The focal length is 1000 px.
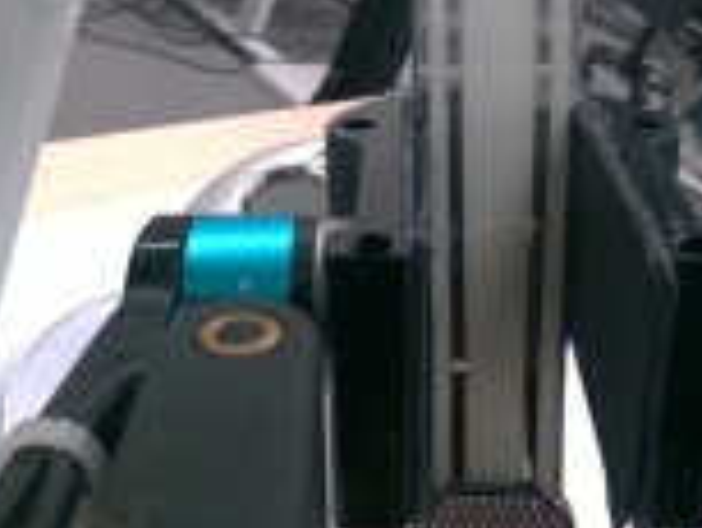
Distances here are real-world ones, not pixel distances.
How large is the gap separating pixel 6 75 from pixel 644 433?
11.4cm

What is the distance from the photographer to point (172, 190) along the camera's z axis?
0.49m

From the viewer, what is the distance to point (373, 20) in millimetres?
1478

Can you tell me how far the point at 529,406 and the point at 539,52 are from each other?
0.03m

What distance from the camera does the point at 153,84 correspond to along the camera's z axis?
2134mm

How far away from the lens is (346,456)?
0.09m

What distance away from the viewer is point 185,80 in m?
2.20

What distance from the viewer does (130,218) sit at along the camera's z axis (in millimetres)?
451

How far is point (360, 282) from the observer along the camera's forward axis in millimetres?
88

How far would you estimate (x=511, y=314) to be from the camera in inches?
3.71

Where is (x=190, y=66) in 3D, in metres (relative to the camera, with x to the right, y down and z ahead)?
(-0.365, -0.453, 2.269)

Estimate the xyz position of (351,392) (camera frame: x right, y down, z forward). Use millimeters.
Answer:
(0, 11, 90)

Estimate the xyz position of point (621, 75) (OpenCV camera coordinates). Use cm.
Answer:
(90.1, -62.6, 322.9)

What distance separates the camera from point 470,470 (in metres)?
0.10
